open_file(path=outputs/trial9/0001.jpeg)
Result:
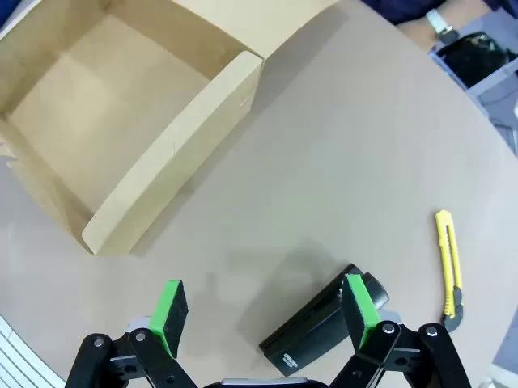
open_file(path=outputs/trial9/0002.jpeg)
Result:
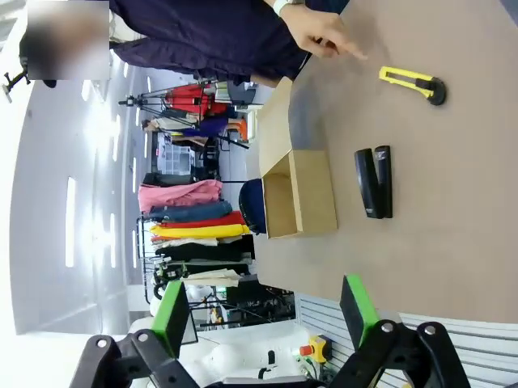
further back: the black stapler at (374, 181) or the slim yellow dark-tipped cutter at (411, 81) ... the black stapler
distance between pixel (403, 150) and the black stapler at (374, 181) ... 0.069 meters
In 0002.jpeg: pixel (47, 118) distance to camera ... 2.392 meters
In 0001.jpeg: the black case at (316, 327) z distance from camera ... 0.217 meters
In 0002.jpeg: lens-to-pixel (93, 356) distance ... 0.077 meters
